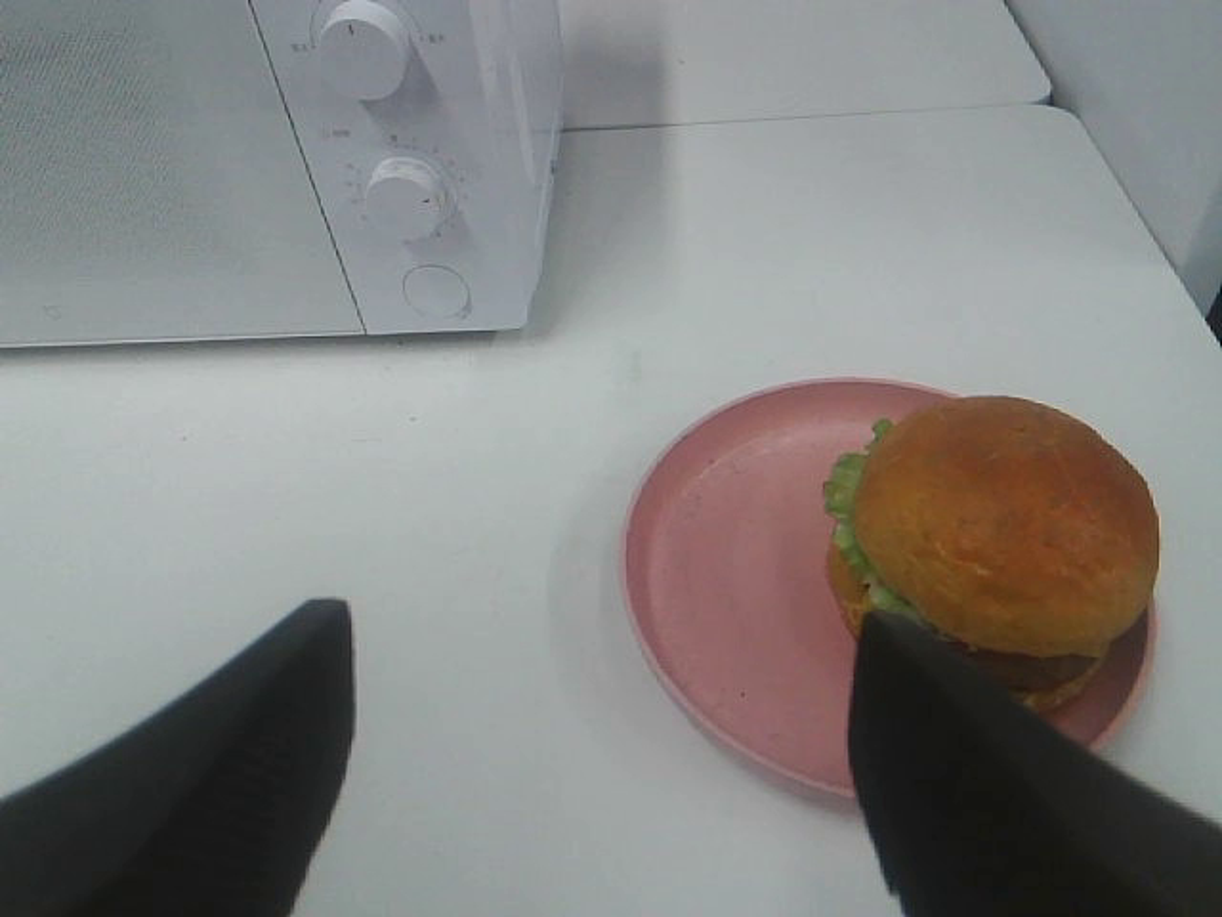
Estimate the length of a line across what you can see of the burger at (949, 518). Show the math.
True size: about 11.9 cm
Opposite edges: (833, 469), (1151, 605)
Size in pixels = sqrt((1151 - 833)^2 + (605 - 469)^2) = 346 px
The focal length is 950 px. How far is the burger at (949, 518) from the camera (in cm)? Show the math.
Distance from the camera = focal length * true size / size in pixels = 950 * 11.9 / 346 = 32.7 cm
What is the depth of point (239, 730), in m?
0.084
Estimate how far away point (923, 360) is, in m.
0.510
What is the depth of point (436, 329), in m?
0.526
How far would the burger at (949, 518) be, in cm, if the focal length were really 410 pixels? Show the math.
Distance from the camera = focal length * true size / size in pixels = 410 * 11.9 / 346 = 14.1 cm
